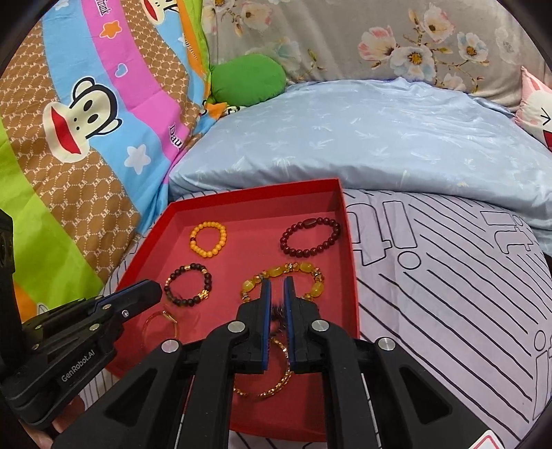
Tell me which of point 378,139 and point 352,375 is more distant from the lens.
point 378,139
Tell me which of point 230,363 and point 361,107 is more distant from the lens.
point 361,107
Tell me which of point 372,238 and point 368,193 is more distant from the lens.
point 368,193
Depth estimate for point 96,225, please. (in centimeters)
26.8
